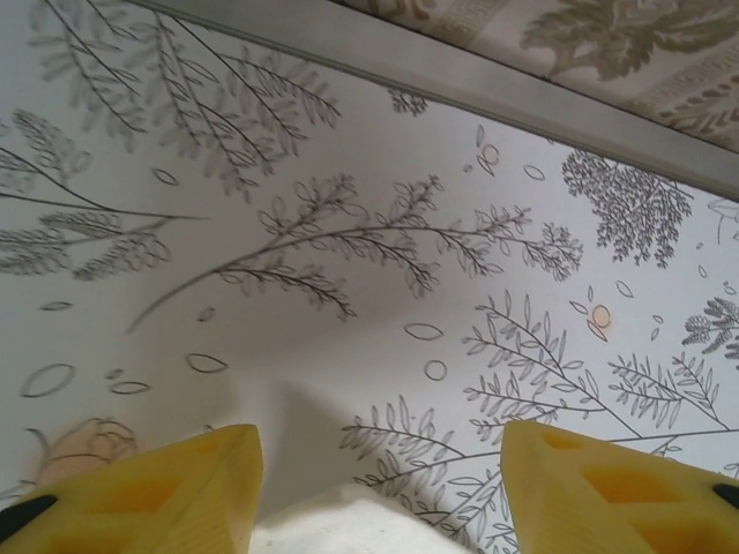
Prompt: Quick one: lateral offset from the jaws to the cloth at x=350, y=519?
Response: 0.8 cm to the left.

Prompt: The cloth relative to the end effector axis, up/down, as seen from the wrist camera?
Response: 3.1 cm down.

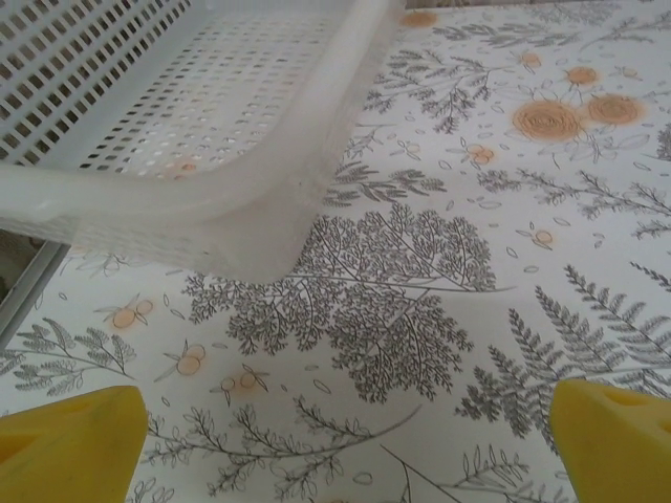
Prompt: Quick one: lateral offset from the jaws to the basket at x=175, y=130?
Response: 11.9 cm to the left.

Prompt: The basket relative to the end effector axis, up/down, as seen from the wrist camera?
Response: 2.4 cm up.

